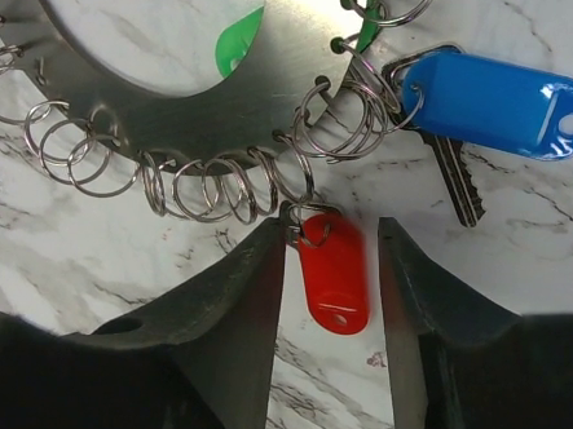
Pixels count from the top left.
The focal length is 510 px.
### If you trim the photo inward from its right edge, which gets cut off first, the red key at x=334, y=261 or the blue key at x=537, y=114?
the blue key

### After turning this image a quarter turn counterclockwise, is the green tag at x=233, y=45 below or above the red key at x=334, y=261?
below

### Rotating the picture 90 degrees counterclockwise, which would sit farther left, the green tag at x=233, y=45 or the metal key at x=466, y=198?
the green tag

### If the image is revealed gradually from the bottom up, which of the metal key at x=466, y=198 or the green tag at x=233, y=45 appears first?
the metal key

### If the picture were gradually cropped from its left side, which of the green tag at x=233, y=45 or the blue key at x=537, y=114 would survive longer?
the blue key

### To get the metal key at x=466, y=198 out of the picture by the shortest sideways route, do I slide it left or right?
right

